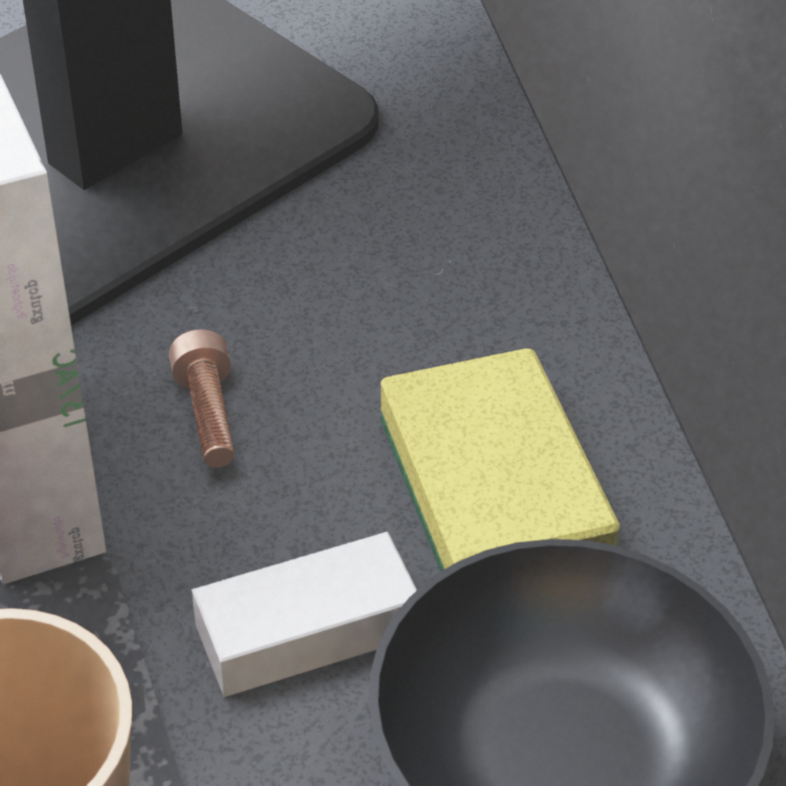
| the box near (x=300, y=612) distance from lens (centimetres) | 63.8 |
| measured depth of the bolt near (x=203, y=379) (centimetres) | 72.1 |
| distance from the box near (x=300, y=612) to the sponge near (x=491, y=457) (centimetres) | 9.6 |
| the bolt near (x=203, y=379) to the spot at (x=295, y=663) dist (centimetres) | 13.1 |
